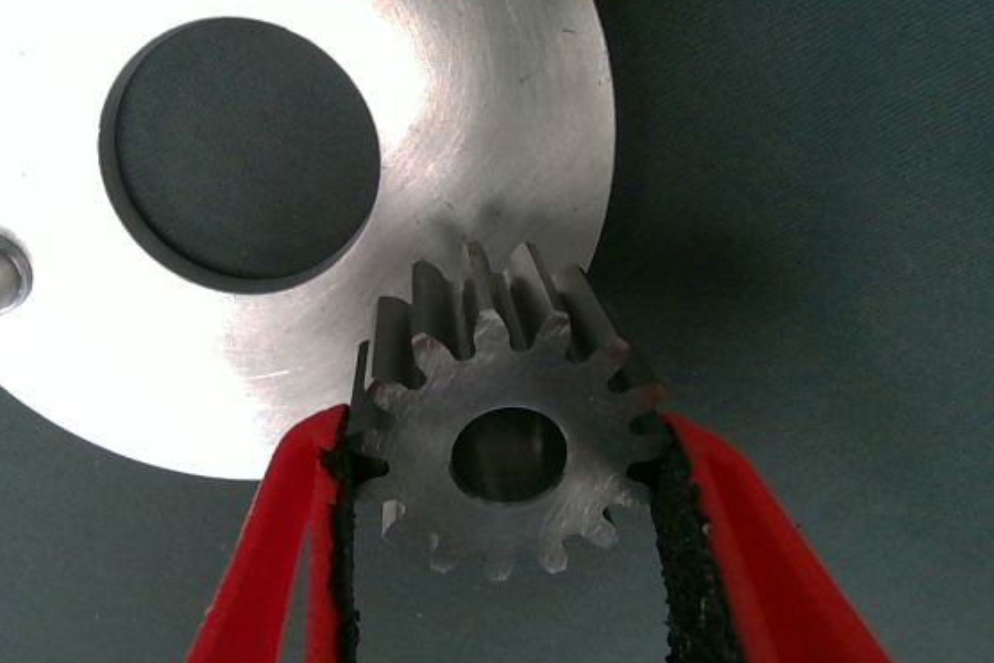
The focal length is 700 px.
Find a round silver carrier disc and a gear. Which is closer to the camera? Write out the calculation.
Round silver carrier disc: pixel (6, 0), depth: about 11.1 cm
Gear: pixel (506, 394), depth: about 8.6 cm
Comparison: 8.6 < 11.1
Answer: gear
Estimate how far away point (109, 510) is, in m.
0.15
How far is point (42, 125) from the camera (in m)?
0.12
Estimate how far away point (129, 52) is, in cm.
11.6
